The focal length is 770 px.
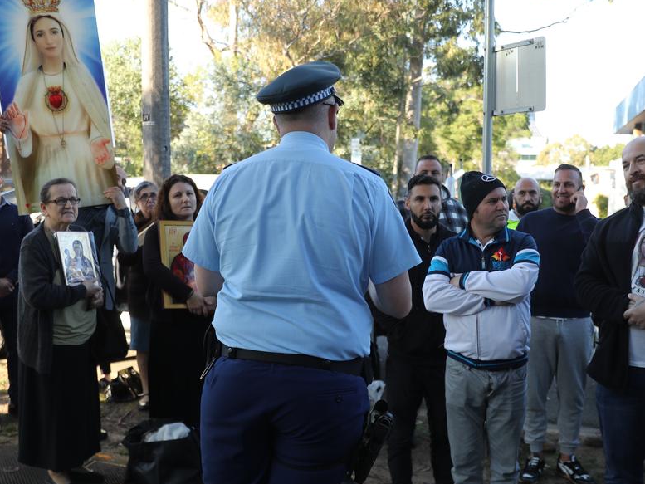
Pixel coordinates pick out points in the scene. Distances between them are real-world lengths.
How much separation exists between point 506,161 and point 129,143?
38832 mm

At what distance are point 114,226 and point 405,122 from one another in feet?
69.3

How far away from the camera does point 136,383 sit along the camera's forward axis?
22.5 feet

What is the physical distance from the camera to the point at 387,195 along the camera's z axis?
2.56m

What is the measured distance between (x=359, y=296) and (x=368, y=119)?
25.7m

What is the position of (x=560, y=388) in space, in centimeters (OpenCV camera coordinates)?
(166, 102, 532)

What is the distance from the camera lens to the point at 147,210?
671 cm

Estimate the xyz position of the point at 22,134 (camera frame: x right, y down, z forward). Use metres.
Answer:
(-2.01, -0.72, 5.26)

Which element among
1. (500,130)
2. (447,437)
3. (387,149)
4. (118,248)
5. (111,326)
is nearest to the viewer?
(447,437)

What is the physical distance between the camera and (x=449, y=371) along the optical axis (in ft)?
13.2

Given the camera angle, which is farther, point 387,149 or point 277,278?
point 387,149

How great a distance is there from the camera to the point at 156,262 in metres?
5.54

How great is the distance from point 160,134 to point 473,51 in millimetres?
19551

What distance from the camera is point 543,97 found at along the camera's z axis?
6.70 metres

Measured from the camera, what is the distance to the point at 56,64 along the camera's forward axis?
531cm

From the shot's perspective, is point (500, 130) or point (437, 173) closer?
point (437, 173)

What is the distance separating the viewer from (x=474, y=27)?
2420 cm

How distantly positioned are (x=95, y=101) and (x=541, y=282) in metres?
3.32

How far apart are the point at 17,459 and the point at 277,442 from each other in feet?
11.6

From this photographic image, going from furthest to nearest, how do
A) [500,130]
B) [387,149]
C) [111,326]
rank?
1. [500,130]
2. [387,149]
3. [111,326]

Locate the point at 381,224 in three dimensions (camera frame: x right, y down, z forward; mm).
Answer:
(195, -57, 2550)

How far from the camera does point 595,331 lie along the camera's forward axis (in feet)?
20.2

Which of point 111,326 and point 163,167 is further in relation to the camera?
point 163,167
